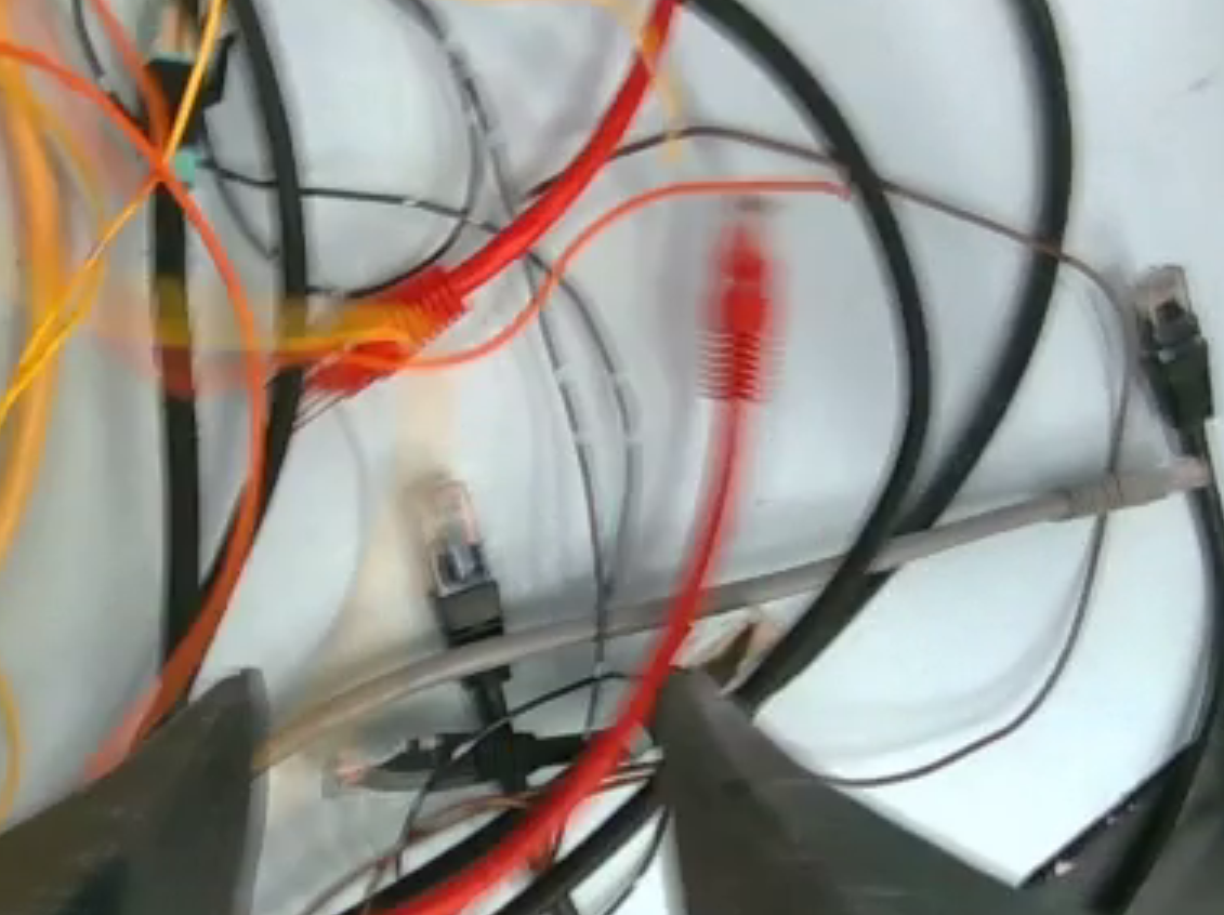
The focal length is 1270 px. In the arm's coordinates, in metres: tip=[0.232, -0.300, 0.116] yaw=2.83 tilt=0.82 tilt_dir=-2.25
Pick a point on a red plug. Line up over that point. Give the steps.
Red plug: at (738, 300)
Where the gripper would land: (267, 579)
Offset right in the image ≈ 0.102 m
Offset up in the image ≈ 0.055 m
Image right, in the arm's axes = (cos(yaw), sin(yaw)) = (cos(2.83), sin(2.83)) = (-0.952, 0.307)
Image up, in the arm's axes = (-sin(yaw), cos(yaw)) = (-0.307, -0.952)
Move = offset right · image right + offset up · image up = 0.102 · (-0.952, 0.307) + 0.055 · (-0.307, -0.952) = (-0.114, -0.021) m
New position = tip + move = (0.232, -0.300) + (-0.114, -0.021) = (0.118, -0.321) m
Distance to move = √((-0.114)² + (-0.021)²) = 0.116 m
Lined up before the move (within 0.02 m)? 0.116 ≥ 0.02, so no
